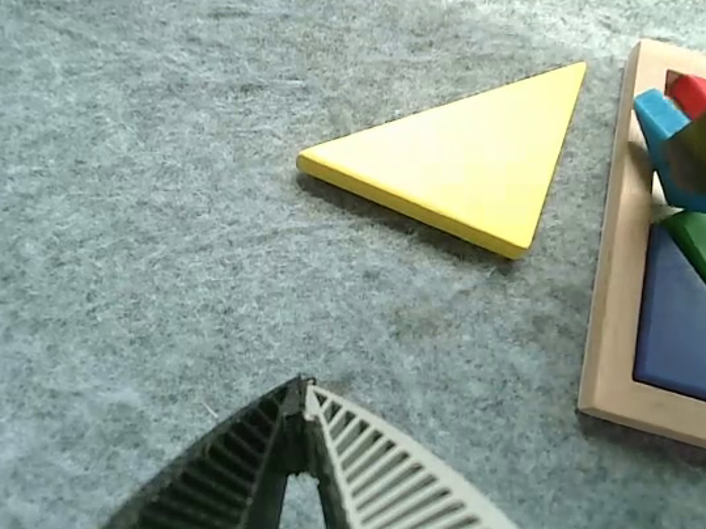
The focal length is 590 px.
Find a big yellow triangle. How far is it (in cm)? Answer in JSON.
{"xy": [464, 165], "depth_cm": 16.5}
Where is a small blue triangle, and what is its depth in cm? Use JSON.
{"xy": [662, 119], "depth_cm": 16.4}
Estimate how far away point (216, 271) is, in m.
0.159
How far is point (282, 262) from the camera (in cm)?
16.1
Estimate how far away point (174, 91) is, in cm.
17.2
